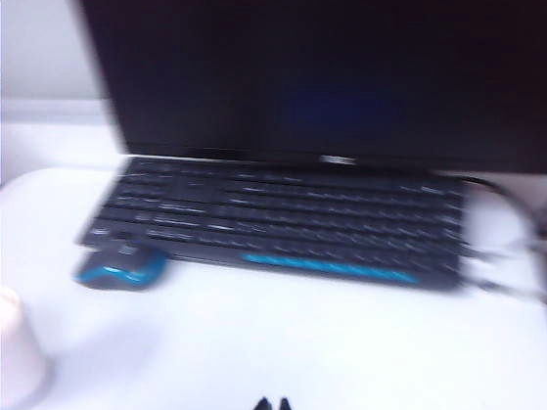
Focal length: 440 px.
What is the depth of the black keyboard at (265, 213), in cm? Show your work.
Physical span ≈ 41.9 cm
Opposite edges: (108, 196), (461, 235)
Span in pixels = √((461 − 108)² + (235 − 196)²) = 355 px
Depth = focal length × physical span / span in pixels = 440 × 41.9 / 355 = 51.9 cm
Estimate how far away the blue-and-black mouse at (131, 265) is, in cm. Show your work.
Physical span ≈ 8.6 cm
Opposite edges: (83, 264), (165, 266)
Span in pixels = √((165 − 83)² + (266 − 264)²) = 82 px
Depth = focal length × physical span / span in pixels = 440 × 8.6 / 82 = 46.1 cm
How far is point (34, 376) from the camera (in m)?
0.351
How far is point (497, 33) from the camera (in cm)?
37.4
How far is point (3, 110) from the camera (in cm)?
65.5
